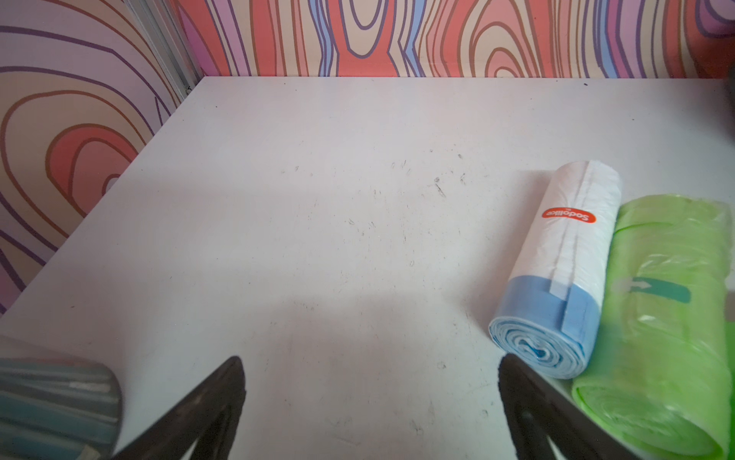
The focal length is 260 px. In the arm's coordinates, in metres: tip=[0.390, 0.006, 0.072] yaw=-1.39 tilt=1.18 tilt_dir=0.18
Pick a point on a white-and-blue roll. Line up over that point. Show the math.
White-and-blue roll: at (564, 271)
Spot straight below the gripper: (368, 401)
Gap right in the image: about 0.105 m
Gap up in the image: about 0.049 m
Image right, in the arm's axes = (cos(yaw), sin(yaw)) = (cos(-1.39), sin(-1.39)) = (0.180, -0.984)
Image up, in the arm's axes = (-sin(yaw), cos(yaw)) = (0.984, 0.180)
Move = gap right * image right + gap up * image up = 0.105 * (0.180, -0.984) + 0.049 * (0.984, 0.180) = (0.067, -0.095) m
Goal = tip + move = (0.390, 0.006) + (0.067, -0.095) = (0.457, -0.089) m
Distance to move = sqrt(0.067^2 + (-0.095)^2) = 0.116 m
Lined up to begin with (within 0.02 m)? 0.116 >= 0.02, so no
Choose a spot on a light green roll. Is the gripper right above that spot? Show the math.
Light green roll: at (668, 319)
Spot straight below the gripper: (368, 401)
Gap right in the image: about 0.137 m
Gap up in the image: about 0.022 m
Image right, in the arm's axes = (cos(yaw), sin(yaw)) = (cos(-1.39), sin(-1.39)) = (0.180, -0.984)
Image up, in the arm's axes = (-sin(yaw), cos(yaw)) = (0.984, 0.180)
Move = gap right * image right + gap up * image up = 0.137 * (0.180, -0.984) + 0.022 * (0.984, 0.180) = (0.046, -0.131) m
Goal = tip + move = (0.390, 0.006) + (0.046, -0.131) = (0.436, -0.125) m
Distance to move = sqrt(0.046^2 + (-0.131)^2) = 0.139 m
Lined up (within 0.02 m)? 0.139 >= 0.02, so no
